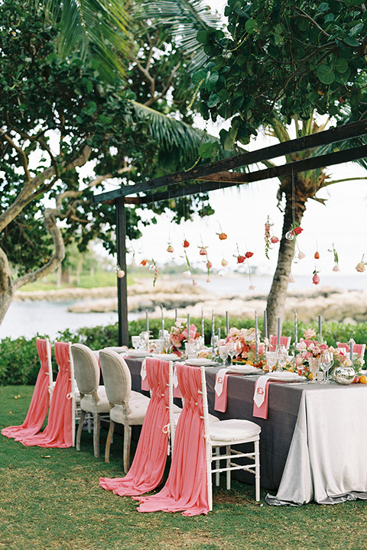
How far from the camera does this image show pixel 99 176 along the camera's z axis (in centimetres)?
1043

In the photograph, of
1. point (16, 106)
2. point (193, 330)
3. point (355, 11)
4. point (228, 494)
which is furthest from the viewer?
point (16, 106)

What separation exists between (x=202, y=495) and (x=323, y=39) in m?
3.02

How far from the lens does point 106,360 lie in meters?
5.22

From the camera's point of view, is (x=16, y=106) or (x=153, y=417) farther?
(x=16, y=106)

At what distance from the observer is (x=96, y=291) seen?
16.7 metres

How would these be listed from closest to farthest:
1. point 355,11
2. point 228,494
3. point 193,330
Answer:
1. point 355,11
2. point 228,494
3. point 193,330

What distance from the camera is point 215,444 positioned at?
422cm

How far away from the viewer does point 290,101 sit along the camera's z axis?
4.54 m

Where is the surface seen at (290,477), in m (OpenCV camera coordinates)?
(0.71, 1.34, 4.23)

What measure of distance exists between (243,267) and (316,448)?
1245 centimetres

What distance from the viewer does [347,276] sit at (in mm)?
16234

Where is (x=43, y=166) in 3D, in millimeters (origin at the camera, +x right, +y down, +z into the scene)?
(-2106, -1636, 9594)

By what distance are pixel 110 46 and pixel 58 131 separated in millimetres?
1530

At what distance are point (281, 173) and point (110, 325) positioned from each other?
553 cm

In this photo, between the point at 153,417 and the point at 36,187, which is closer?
the point at 153,417

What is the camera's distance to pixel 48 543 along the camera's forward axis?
363 cm

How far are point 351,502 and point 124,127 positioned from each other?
5.65 meters

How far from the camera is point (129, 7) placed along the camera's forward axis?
11086 mm

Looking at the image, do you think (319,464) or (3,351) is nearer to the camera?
(319,464)

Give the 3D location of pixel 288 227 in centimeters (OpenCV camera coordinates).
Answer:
(157, -72, 957)

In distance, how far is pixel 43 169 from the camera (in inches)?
382

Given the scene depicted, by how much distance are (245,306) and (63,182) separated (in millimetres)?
7806
